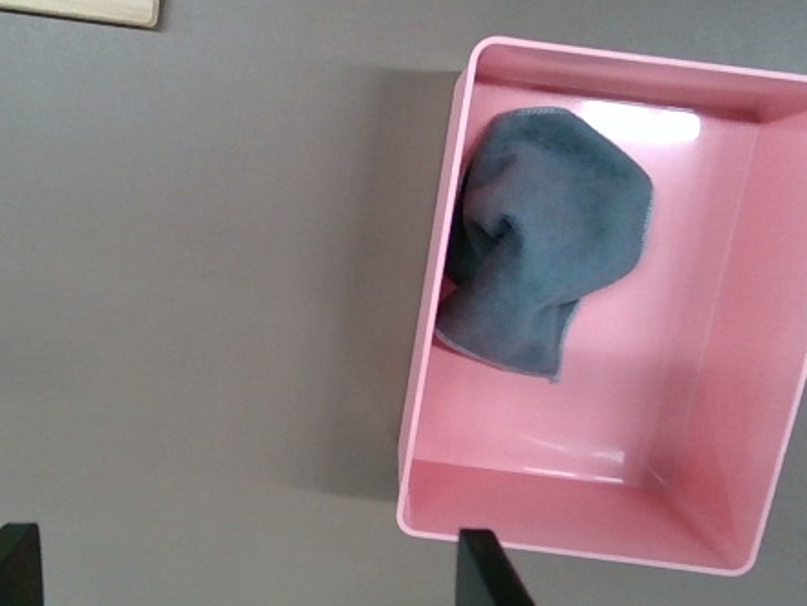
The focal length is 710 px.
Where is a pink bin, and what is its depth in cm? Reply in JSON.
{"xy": [641, 458], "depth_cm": 55.5}
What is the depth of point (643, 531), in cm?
49.6
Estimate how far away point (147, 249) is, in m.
0.540
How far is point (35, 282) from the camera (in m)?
0.549
